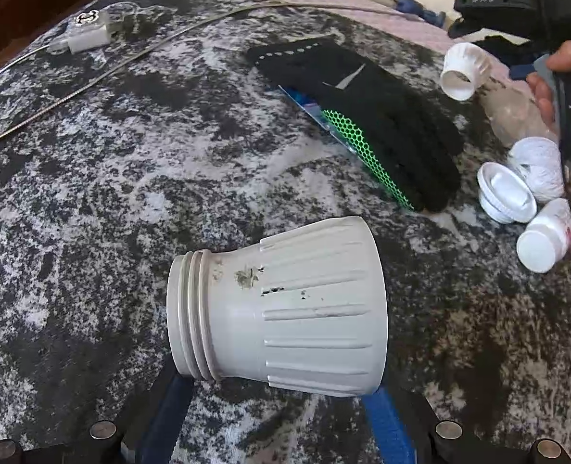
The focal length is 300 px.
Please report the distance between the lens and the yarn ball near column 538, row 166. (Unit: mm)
242 millimeters.

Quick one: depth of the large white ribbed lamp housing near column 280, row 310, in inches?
3.6 inches.

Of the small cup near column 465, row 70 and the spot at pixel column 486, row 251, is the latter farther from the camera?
No.

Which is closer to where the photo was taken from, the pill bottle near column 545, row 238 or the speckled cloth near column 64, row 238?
The speckled cloth.

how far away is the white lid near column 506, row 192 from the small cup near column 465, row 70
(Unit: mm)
148 millimeters.

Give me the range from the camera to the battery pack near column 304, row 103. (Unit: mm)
260 millimeters.

